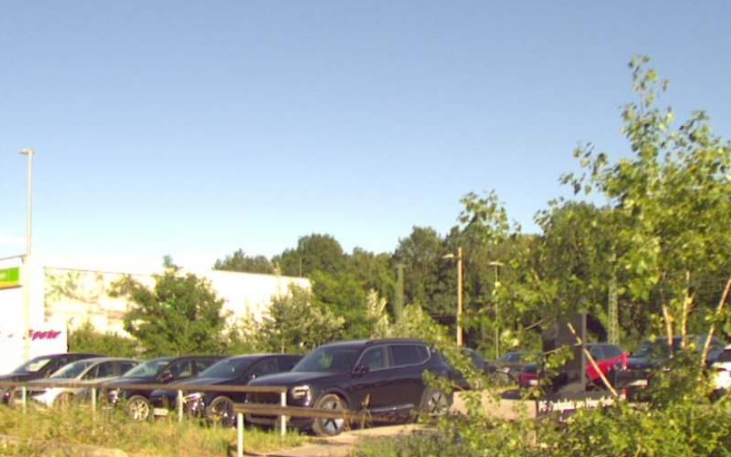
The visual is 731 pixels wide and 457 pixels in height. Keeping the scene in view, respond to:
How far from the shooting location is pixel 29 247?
100ft

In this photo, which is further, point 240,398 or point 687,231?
point 240,398

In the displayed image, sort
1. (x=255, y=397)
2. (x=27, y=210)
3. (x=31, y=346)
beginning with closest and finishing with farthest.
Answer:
(x=255, y=397) < (x=27, y=210) < (x=31, y=346)

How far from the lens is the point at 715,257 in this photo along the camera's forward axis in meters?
7.02

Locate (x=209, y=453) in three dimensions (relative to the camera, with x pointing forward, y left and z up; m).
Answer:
(13.15, 2.33, -3.27)

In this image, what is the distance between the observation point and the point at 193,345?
3625cm

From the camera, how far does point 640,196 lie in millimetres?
7464

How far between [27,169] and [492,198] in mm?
26073

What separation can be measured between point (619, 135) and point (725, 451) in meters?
2.62

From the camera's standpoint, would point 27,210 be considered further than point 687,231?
Yes

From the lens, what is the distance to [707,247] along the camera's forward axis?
744 cm

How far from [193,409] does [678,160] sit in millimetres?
11854

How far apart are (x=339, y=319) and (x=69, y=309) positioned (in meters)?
23.6

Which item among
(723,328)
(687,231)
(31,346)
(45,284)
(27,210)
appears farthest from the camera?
(45,284)

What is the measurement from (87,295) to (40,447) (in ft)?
152

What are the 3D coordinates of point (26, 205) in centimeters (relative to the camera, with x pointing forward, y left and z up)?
(3068, 1156, 74)

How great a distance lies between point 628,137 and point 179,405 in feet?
35.4

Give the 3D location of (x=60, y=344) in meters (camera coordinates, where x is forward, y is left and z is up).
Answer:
(48.00, 16.55, -6.06)

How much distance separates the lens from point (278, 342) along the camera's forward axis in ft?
135

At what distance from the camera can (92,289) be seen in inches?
2319

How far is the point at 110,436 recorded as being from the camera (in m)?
13.9

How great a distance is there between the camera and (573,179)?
7646 millimetres

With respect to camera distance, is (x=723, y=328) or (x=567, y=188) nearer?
(x=567, y=188)
